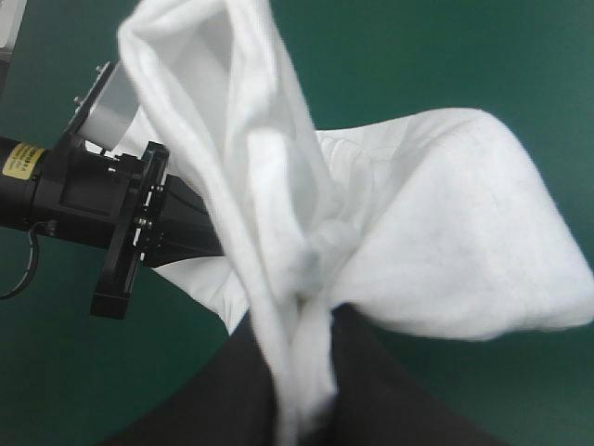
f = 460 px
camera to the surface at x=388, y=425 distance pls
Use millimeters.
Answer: 64
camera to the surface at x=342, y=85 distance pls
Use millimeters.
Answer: 333
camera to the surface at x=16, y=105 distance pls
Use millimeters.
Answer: 681
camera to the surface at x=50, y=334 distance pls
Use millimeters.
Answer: 520
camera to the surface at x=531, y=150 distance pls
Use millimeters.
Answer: 250
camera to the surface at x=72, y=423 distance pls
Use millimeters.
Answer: 466
